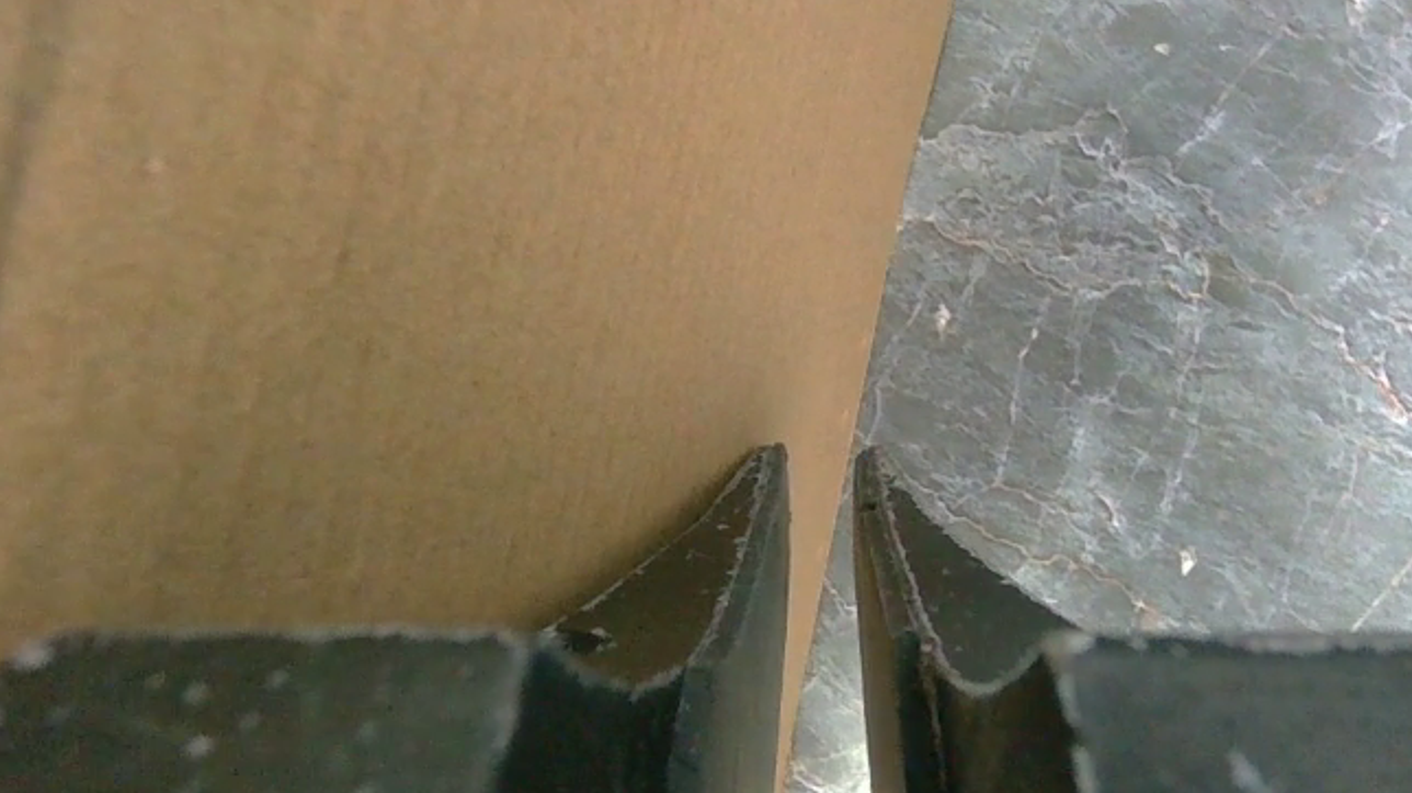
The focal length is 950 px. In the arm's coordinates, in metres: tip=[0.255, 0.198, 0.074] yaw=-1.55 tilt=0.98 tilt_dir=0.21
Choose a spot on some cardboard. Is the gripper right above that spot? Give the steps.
Cardboard: at (411, 136)
Going straight down, the gripper lands at: (898, 451)
Offset right in the picture ≈ -0.004 m
Offset up in the picture ≈ 0.027 m
Picture right, in the arm's axes = (cos(yaw), sin(yaw)) = (cos(-1.55), sin(-1.55)) = (0.021, -1.000)
Picture up, in the arm's axes = (-sin(yaw), cos(yaw)) = (1.000, 0.021)
Move = offset right × picture right + offset up × picture up = -0.004 × (0.021, -1.000) + 0.027 × (1.000, 0.021) = (0.027, 0.005) m
Target = tip + move = (0.255, 0.198) + (0.027, 0.005) = (0.282, 0.203) m
Length of the move = √(0.027² + 0.005²) = 0.027 m
Lined up (within 0.02 m)? 0.027 ≥ 0.02, so no
